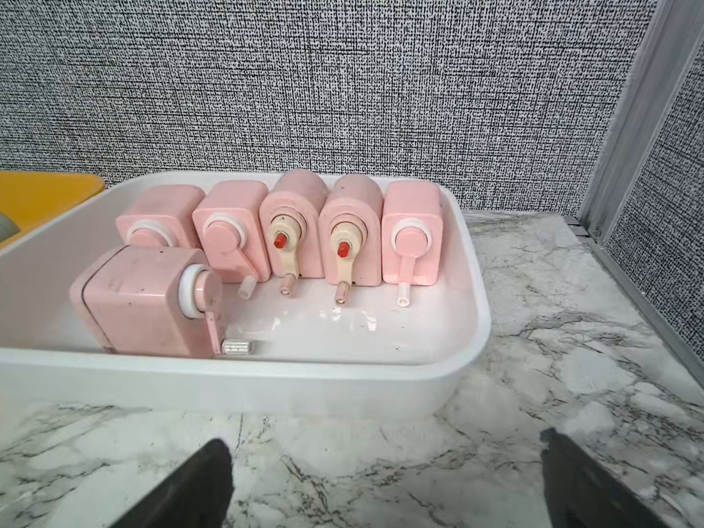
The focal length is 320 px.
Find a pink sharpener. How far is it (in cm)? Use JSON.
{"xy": [411, 213], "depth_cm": 27.0}
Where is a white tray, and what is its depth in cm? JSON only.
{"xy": [373, 346], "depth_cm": 26.3}
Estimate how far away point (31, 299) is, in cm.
24.6
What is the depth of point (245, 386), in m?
0.173
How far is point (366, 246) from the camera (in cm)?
28.1
